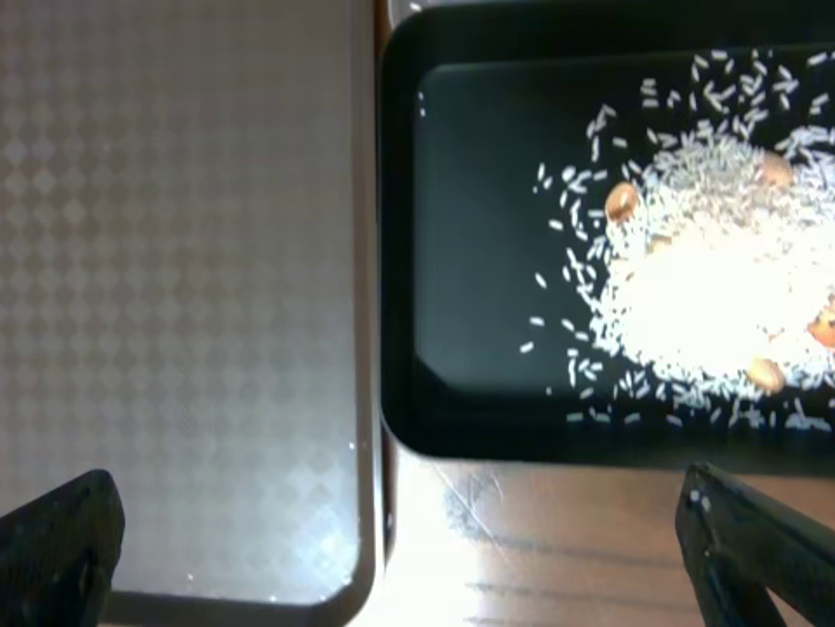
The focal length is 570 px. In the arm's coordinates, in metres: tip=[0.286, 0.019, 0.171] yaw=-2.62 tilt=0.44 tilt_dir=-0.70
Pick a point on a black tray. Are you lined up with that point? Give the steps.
Black tray: pixel (402, 262)
Spot straight below the gripper: (449, 376)
Offset right in the picture ≈ -0.022 m
Offset up in the picture ≈ 0.054 m
Picture right, in the arm's axes = (cos(yaw), sin(yaw)) = (cos(-2.62), sin(-2.62)) = (-0.867, -0.498)
Picture up, in the arm's axes = (-sin(yaw), cos(yaw)) = (0.498, -0.867)
Move = offset right · picture right + offset up · picture up = -0.022 · (-0.867, -0.498) + 0.054 · (0.498, -0.867) = (0.046, -0.036) m
Target = tip + move = (0.286, 0.019) + (0.046, -0.036) = (0.332, -0.017) m
Length of the move = √(0.046² + (-0.036)²) = 0.058 m
Lined up (within 0.02 m)? 0.058 ≥ 0.02, so no
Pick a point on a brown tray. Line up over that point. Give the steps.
Brown tray: pixel (117, 262)
Spot straight below the gripper: (449, 376)
Offset right in the picture ≈ -0.176 m
Offset up in the picture ≈ 0.056 m
Picture right, in the arm's axes = (cos(yaw), sin(yaw)) = (cos(-2.62), sin(-2.62)) = (-0.867, -0.498)
Picture up, in the arm's axes = (-sin(yaw), cos(yaw)) = (0.498, -0.867)
Move = offset right · picture right + offset up · picture up = -0.176 · (-0.867, -0.498) + 0.056 · (0.498, -0.867) = (0.180, 0.039) m
Target = tip + move = (0.286, 0.019) + (0.180, 0.039) = (0.466, 0.058) m
Length of the move = √(0.180² + 0.039²) = 0.184 m
Lined up already (within 0.02 m)? 0.184 ≥ 0.02, so no
